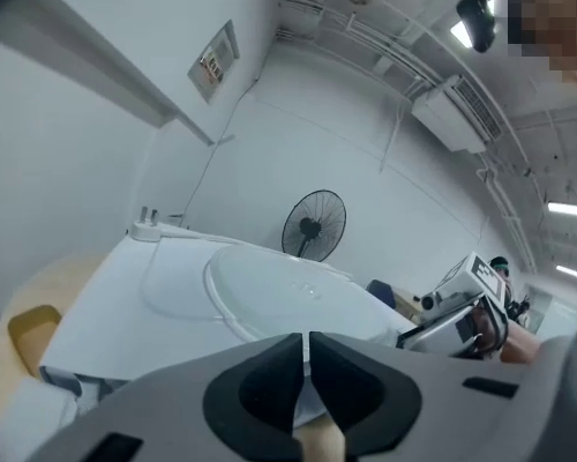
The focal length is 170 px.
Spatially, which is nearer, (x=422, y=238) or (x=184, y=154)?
(x=184, y=154)

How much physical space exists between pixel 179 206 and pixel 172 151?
0.538m

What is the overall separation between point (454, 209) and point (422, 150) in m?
1.026

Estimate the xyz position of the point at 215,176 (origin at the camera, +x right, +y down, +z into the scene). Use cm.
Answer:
(-75.5, -56.8, 171.5)

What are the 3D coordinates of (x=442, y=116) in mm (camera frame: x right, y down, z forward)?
(1670, -1328, 1340)

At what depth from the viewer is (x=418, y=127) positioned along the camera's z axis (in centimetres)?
175.8

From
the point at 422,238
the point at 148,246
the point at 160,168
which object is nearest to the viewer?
the point at 148,246

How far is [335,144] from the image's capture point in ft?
5.824

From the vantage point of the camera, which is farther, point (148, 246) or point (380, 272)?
point (380, 272)

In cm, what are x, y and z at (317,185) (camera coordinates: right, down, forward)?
(31.0, -49.0, 182.3)

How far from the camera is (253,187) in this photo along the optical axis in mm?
1775

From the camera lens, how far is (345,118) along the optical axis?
1734 mm

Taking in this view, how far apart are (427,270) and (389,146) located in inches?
71.58

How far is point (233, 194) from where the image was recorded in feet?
5.791

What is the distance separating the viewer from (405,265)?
2.015 meters

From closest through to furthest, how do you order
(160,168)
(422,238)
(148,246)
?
(148,246) → (160,168) → (422,238)

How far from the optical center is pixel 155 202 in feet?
3.883

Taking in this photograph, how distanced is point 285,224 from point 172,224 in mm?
1102

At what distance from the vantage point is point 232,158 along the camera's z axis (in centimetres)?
171.1

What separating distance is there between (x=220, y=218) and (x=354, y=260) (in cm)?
158.2

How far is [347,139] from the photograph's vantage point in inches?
69.76

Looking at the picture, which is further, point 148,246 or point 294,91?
point 294,91

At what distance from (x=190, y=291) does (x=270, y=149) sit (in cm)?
183.3
